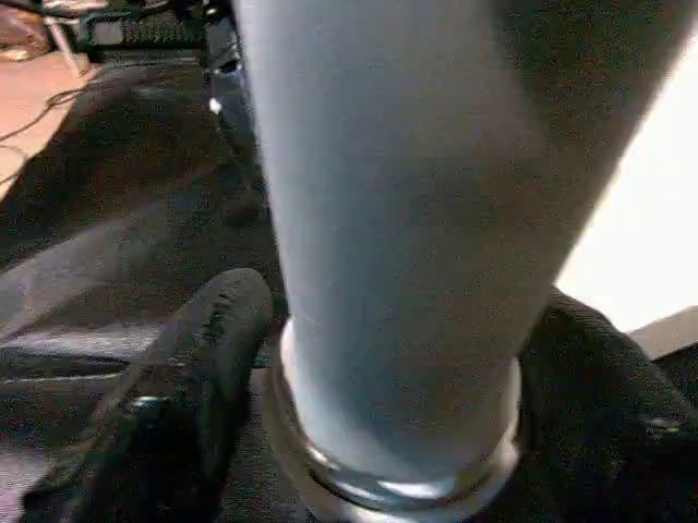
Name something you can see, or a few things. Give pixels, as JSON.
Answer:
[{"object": "leg", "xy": [402, 240]}]

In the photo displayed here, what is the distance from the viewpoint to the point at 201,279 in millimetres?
194
